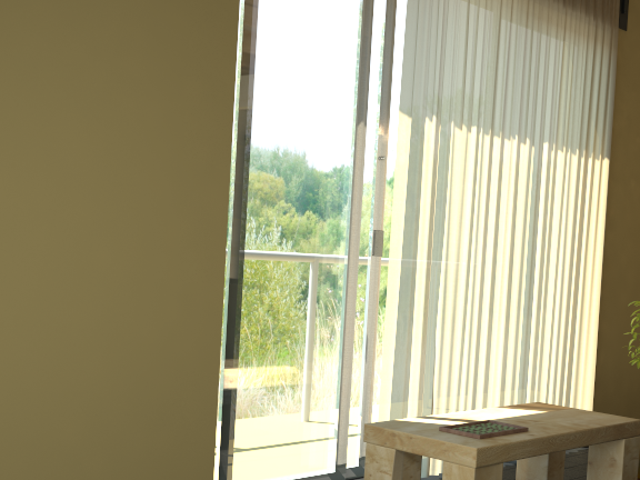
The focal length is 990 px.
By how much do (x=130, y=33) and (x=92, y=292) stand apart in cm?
86

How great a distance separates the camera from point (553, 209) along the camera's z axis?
501cm

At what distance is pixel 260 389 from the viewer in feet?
13.1

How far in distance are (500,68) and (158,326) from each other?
2.17 m

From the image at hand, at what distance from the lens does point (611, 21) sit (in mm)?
5354

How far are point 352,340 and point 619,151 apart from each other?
2.19 metres

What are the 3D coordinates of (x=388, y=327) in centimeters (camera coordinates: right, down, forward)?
(29, 37, 419)

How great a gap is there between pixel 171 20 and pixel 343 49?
39.4 inches

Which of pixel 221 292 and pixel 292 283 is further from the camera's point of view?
pixel 292 283

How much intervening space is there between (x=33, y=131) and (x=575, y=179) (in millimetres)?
3020

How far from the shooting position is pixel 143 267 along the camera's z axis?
3403 mm

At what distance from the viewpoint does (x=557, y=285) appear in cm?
506

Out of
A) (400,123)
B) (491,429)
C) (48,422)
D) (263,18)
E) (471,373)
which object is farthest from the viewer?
(471,373)

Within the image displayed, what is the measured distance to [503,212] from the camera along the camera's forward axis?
471 centimetres

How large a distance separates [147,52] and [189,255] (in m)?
0.70

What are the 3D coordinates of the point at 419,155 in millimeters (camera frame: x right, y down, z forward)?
(435, -370, 4294)

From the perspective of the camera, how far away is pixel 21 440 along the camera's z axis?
312 centimetres

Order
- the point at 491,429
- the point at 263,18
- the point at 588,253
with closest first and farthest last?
the point at 491,429
the point at 263,18
the point at 588,253

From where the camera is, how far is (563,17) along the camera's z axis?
198 inches

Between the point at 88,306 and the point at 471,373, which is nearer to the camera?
the point at 88,306

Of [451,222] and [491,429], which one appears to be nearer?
[491,429]

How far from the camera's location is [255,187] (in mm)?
3940

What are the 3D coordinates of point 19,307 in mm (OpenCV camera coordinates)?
(-915, 208, 3105)
